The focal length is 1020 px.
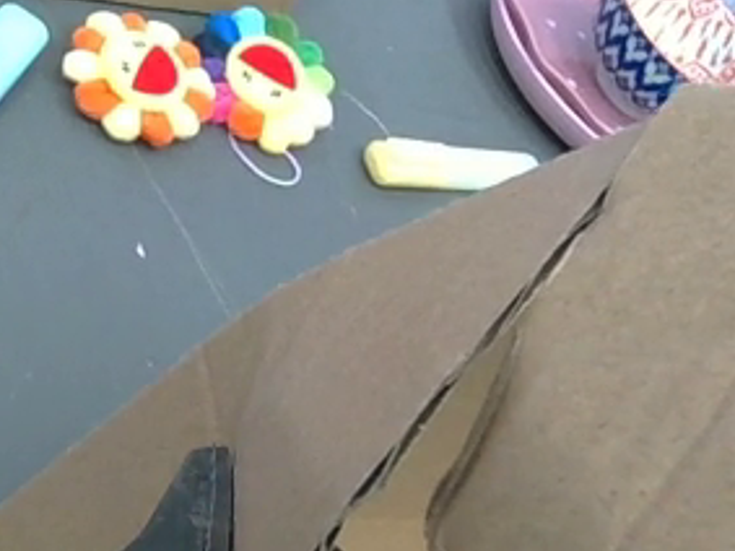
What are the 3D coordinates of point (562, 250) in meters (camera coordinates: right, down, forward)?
(0.018, -0.002, 0.099)

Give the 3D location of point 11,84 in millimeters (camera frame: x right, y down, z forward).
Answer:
(-140, -75, 390)

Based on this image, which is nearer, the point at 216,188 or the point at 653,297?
the point at 653,297

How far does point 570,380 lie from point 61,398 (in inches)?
10.83

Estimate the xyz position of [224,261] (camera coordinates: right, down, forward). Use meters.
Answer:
(-0.060, -0.006, 0.420)

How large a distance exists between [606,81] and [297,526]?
564mm

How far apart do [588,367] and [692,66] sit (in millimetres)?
544

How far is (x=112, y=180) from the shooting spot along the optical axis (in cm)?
40.9

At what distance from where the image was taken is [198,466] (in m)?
0.133

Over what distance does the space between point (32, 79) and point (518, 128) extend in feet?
0.985

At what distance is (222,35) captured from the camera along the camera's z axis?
0.473 meters

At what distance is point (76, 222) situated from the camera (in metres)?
0.387

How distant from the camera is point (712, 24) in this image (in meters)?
0.652

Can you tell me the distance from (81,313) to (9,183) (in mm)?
60

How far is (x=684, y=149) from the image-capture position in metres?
0.099

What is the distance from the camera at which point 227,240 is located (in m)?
0.428

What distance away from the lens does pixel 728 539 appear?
0.085m

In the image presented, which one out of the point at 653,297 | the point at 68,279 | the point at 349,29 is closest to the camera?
the point at 653,297

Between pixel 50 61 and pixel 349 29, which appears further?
pixel 349 29

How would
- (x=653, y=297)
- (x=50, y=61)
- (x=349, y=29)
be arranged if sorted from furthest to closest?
1. (x=349, y=29)
2. (x=50, y=61)
3. (x=653, y=297)

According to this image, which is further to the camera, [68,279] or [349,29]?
[349,29]

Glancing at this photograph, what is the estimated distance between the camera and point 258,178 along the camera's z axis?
46.0 centimetres

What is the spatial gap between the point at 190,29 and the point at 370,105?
10.4 cm
